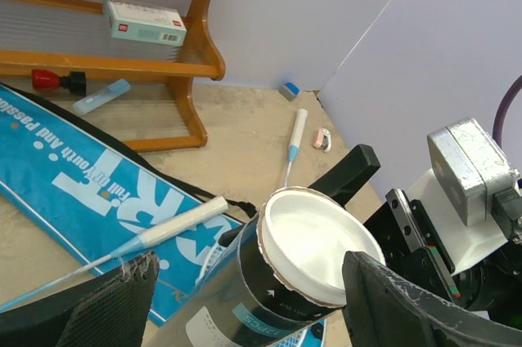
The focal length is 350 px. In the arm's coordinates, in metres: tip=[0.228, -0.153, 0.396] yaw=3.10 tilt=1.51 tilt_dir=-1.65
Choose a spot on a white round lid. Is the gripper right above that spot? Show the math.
White round lid: at (310, 230)
Going straight down, the gripper lands at: (247, 268)
Error right in the picture ≈ 0.030 m
Error up in the picture ≈ 0.025 m
Picture right, in the arm's axes = (cos(yaw), sin(yaw)) = (cos(3.10), sin(3.10)) = (-0.999, 0.042)
Picture up, in the arm's axes = (-sin(yaw), cos(yaw)) = (-0.042, -0.999)
Move = error right * picture right + error up * picture up = 0.030 * (-0.999, 0.042) + 0.025 * (-0.042, -0.999) = (-0.031, -0.024) m
New position = tip + move = (0.228, -0.153) + (-0.031, -0.024) = (0.197, -0.177) m
Distance to move = sqrt((-0.031)^2 + (-0.024)^2) = 0.039 m
Lined up (within 0.02 m)? 0.039 >= 0.02, so no
